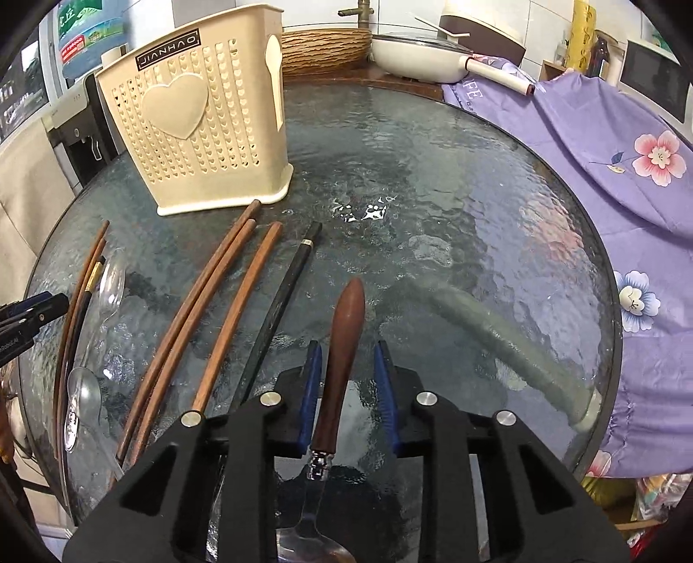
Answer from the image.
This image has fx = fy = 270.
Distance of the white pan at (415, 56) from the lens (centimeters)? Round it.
46
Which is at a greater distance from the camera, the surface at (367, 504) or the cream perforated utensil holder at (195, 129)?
cream perforated utensil holder at (195, 129)
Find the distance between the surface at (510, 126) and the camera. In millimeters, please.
457
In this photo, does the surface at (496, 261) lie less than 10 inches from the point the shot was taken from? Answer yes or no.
yes
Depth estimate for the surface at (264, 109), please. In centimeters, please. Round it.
14
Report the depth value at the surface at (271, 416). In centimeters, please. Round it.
7
